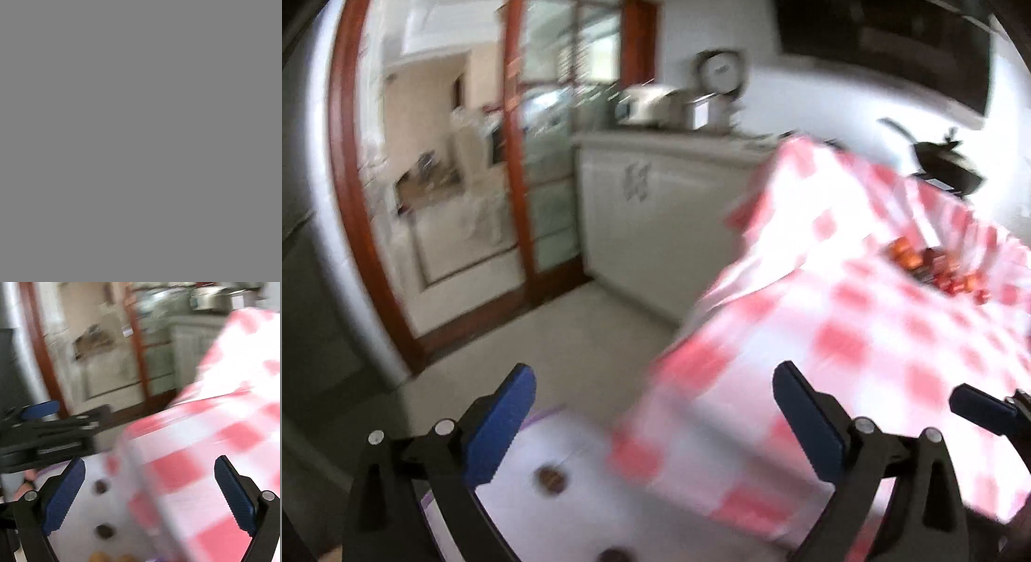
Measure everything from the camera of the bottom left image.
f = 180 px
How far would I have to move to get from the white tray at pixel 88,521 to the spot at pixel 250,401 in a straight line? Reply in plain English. Straight line: 48.8 cm.
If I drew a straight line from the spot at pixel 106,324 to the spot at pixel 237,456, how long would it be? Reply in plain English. ~231.6 cm
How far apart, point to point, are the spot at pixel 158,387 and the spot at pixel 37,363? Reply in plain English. I'd say 110.2 cm.
